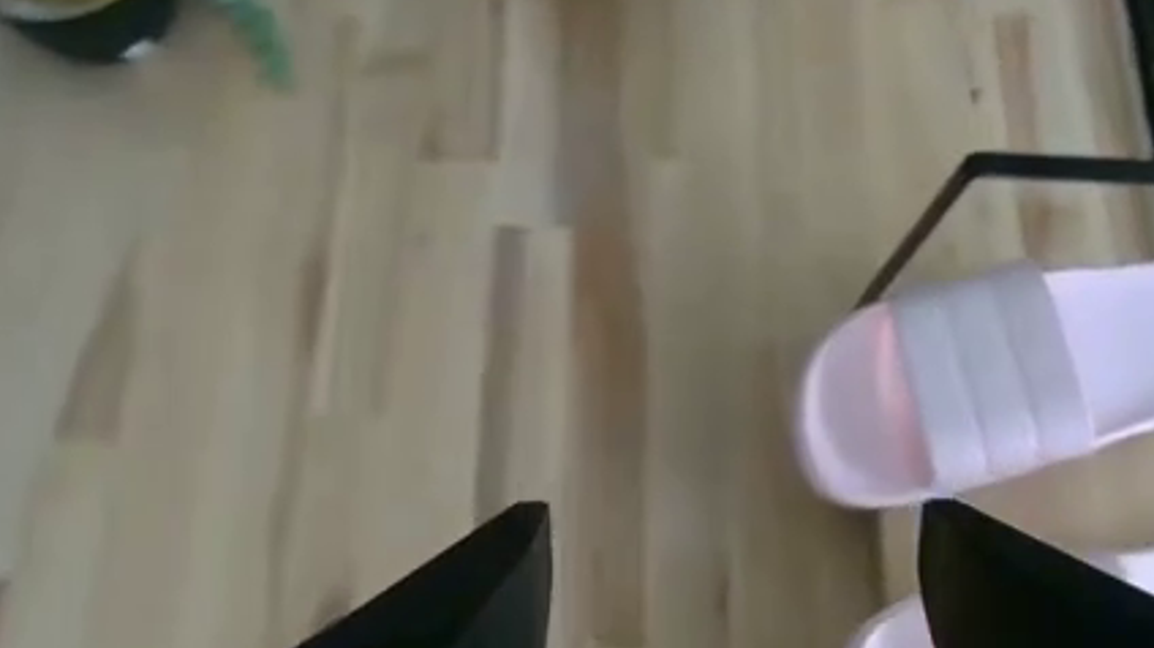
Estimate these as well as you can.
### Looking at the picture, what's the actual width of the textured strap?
About 7.0cm.

